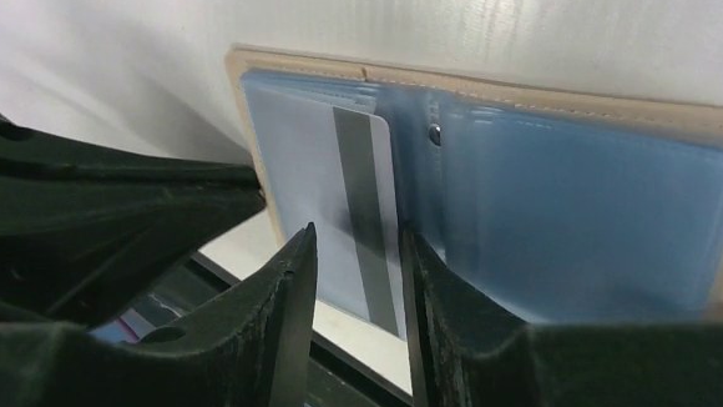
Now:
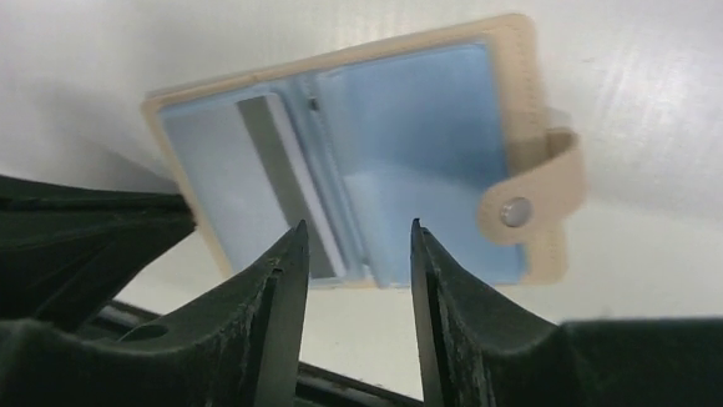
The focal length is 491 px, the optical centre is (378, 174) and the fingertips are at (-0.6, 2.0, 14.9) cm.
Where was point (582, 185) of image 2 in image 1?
out of view
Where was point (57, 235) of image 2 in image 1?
[96, 217]
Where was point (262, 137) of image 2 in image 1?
[351, 154]
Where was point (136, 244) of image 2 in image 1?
[187, 224]
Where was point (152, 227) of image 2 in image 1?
[208, 206]
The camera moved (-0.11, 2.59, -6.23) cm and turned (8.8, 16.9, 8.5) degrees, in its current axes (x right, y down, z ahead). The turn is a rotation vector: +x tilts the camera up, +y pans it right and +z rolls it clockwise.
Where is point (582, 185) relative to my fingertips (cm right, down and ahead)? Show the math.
In image 1: out of view, so can't triangulate
Depth by eye ~ 17.4 cm
Right of the camera = (x - centre x) * depth / focal length = (582 - 378) * 17.4 / 491 = 7.2 cm
Down from the camera = (y - centre y) * depth / focal length = (185 - 174) * 17.4 / 491 = 0.4 cm
Offset = (right, down, depth) - fingertips = (7.2, 0.4, 17.4) - (-0.6, 2.0, 14.9) = (7.8, -1.6, 2.5) cm
Between the fingers? no
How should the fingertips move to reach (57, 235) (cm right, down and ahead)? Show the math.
In image 1: (96, 217)
Lens distortion: small
Corrected for the turn = (96, 217) rotated by (-8.8, -16.9, -8.5) degrees = (-141, 385)
Disparity in x = -141 - 57 = -198 px
Pixels from centre = -141 - 378 = -519 px
Depth = (focal length * move right - pixels from centre * move ahead) / disparity = (491 * (-0.11) - (-519) * (-6.23)) / (-198) = (-54.01 - 3233.37) / (-198) = -3287.38 / (-198) = 16.6 cm
Right of the camera ~ -11.0 cm
Down from the camera ~ 2.1 cm
Offset = (right, down, depth) - fingertips = (-11.0, 2.1, 16.6) - (-0.6, 2.0, 14.9) = (-10.4, 0.1, 1.7) cm
Between the fingers? no
